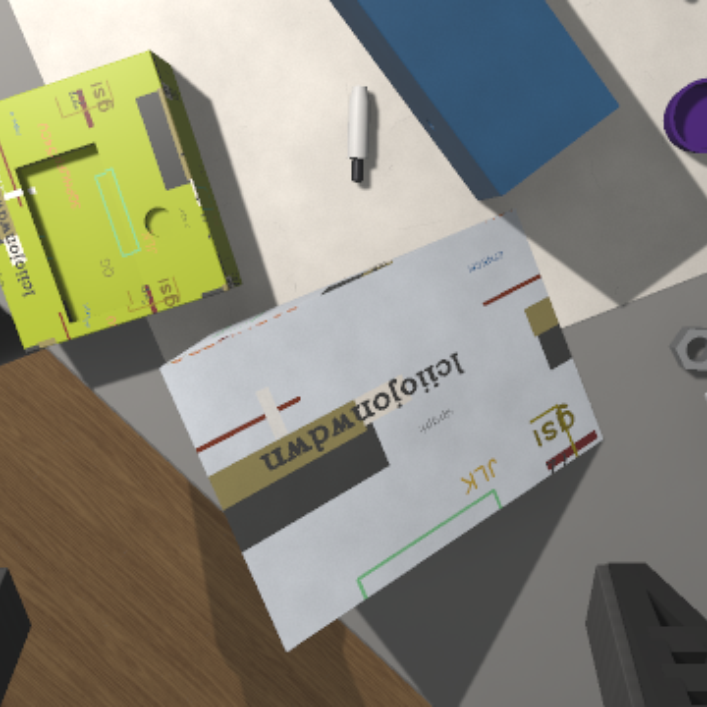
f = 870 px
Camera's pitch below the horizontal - 81 deg
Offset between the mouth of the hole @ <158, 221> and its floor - 0.3 cm
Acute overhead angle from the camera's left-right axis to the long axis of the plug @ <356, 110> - 88 deg
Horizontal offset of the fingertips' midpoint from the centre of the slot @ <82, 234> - 13.1 cm
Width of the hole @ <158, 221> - 1.3 cm
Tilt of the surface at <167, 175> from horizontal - 0 deg
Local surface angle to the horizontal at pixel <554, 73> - 0 deg
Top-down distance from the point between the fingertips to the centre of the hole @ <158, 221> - 10.0 cm
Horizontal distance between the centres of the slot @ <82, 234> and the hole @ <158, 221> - 3.5 cm
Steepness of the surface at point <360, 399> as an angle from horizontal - 34 deg
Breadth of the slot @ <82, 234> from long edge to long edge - 3.8 cm
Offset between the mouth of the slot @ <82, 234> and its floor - 0.7 cm
